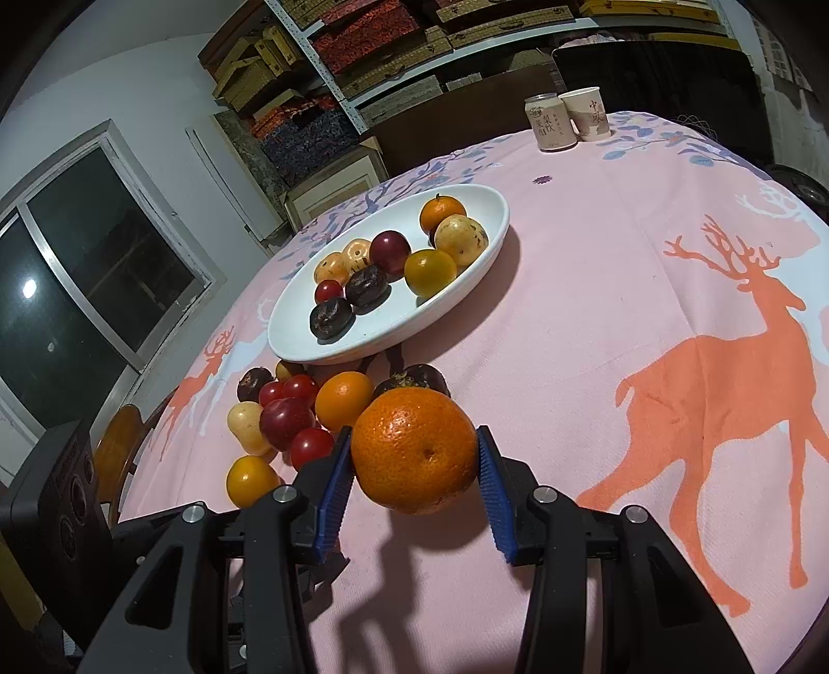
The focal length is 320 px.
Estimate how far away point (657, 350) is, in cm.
12.8
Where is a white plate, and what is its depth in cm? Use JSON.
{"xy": [295, 303], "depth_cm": 33.6}
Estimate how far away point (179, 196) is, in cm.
106.3
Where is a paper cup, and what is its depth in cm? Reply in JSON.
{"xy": [585, 108], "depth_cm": 31.8}
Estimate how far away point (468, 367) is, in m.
0.189
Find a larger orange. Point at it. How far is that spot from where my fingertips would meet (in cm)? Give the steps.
Where the fingertips would meet: pixel (419, 441), depth ~ 12.9 cm
Larger orange: pixel (413, 440), depth ~ 10.0 cm
Forward = object depth - fingertip depth = 10.0 - 12.9 = -2.9 cm
Right of the fingertips ~ -0.2 cm
Down from the fingertips ~ -0.9 cm
Total distance = sqrt(forward**2 + right**2 + down**2) = sqrt((-2.9)**2 + (-0.2)**2 + (-0.9)**2) = 3.0 cm
